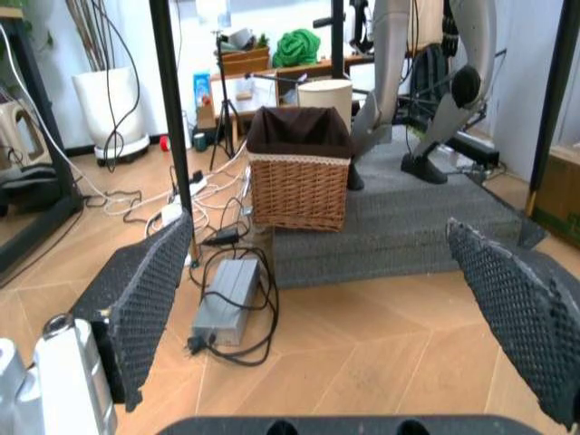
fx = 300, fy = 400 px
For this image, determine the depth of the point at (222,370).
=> 0.742m
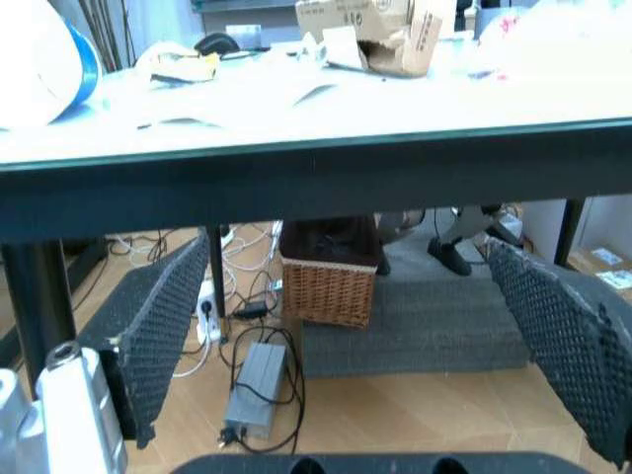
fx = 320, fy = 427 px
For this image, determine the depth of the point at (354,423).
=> 0.966m
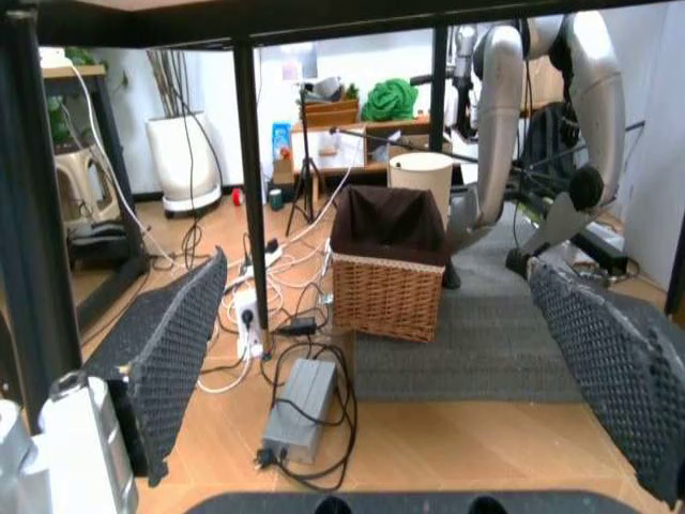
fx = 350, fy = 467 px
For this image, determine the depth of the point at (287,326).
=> 1.279m
